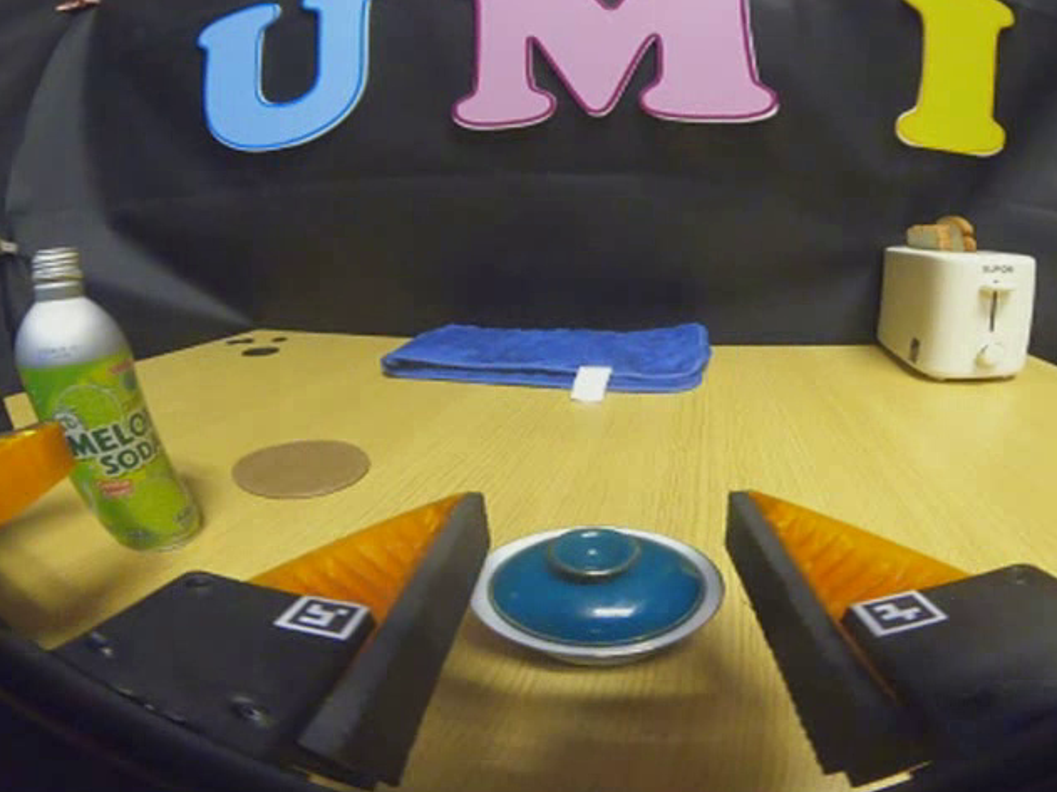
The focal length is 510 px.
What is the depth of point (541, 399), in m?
0.46
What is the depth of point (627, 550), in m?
0.14
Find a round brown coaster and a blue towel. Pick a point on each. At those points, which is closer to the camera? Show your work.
Round brown coaster: at (300, 469), depth ≈ 28.0 cm
Blue towel: at (478, 355), depth ≈ 53.8 cm
Comparison: 28.0 < 53.8
Answer: round brown coaster
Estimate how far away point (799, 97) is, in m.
0.49
